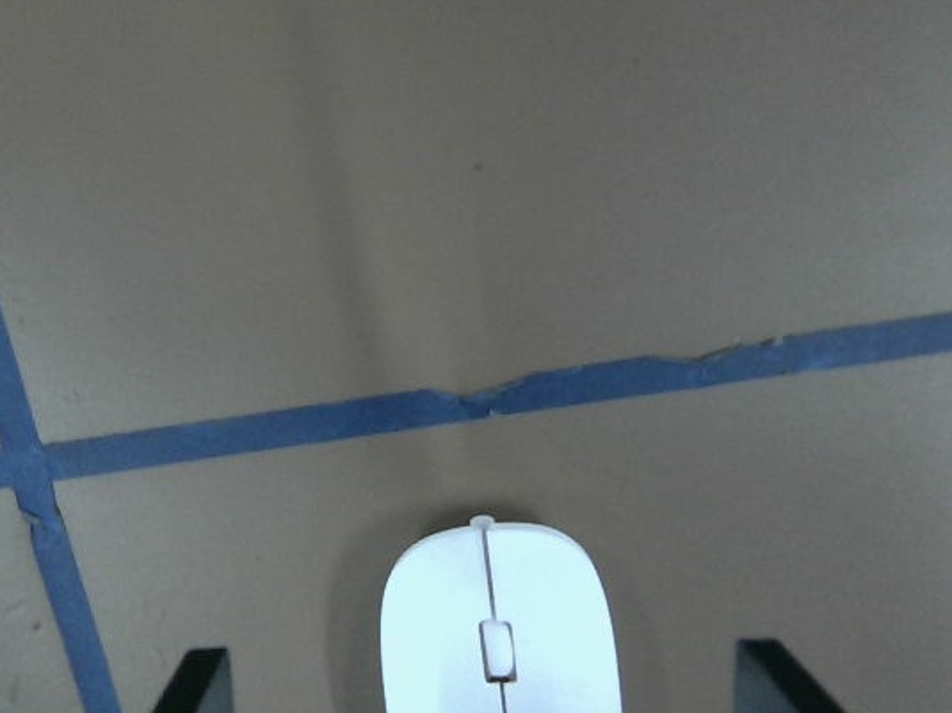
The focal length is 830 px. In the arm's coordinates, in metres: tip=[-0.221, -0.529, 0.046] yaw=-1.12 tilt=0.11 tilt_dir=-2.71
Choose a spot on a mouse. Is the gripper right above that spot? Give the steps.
Mouse: pixel (502, 687)
Spot straight below the gripper: (466, 572)
Error right in the image ~ 0.008 m
Error up in the image ~ -0.026 m
Image right, in the arm's axes = (cos(yaw), sin(yaw)) = (cos(-1.12), sin(-1.12)) = (0.436, -0.900)
Image up, in the arm's axes = (-sin(yaw), cos(yaw)) = (0.900, 0.436)
Move = error right * image right + error up * image up = 0.008 * (0.436, -0.900) + (-0.026) * (0.900, 0.436) = (-0.020, -0.019) m
Goal = tip + move = (-0.221, -0.529) + (-0.020, -0.019) = (-0.241, -0.548) m
Length of the move = sqrt((-0.020)**2 + (-0.019)**2) = 0.028 m
Lined up (within 0.02 m)? 0.028 >= 0.02, so no
